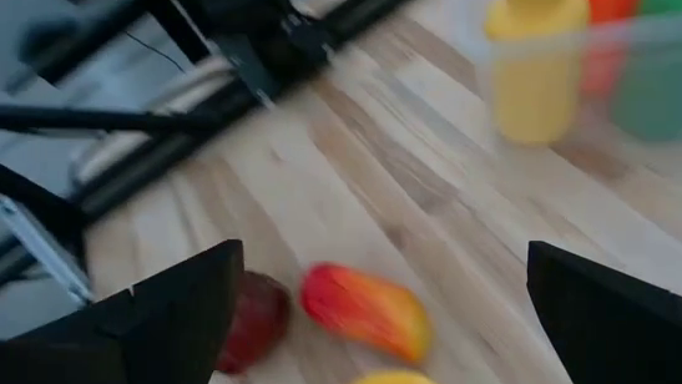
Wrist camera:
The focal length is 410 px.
Find the distance between pixel (40, 220) and the camera. Answer: approximately 50.3 centimeters
Measure how far pixel (552, 76) and pixel (75, 34) are from each other. Answer: approximately 84.1 centimeters
How far back from the lens is pixel (129, 152)? Answer: approximately 58.4 centimeters
Compare the depth of pixel (363, 278) and pixel (220, 211); which is closer to the camera? Answer: pixel (363, 278)
Tell me the distance from the viewpoint to pixel (211, 347). Answer: approximately 8.9 centimeters
How long would a straight line from pixel (211, 347) to pixel (220, 211) be? Answer: approximately 41.8 centimeters
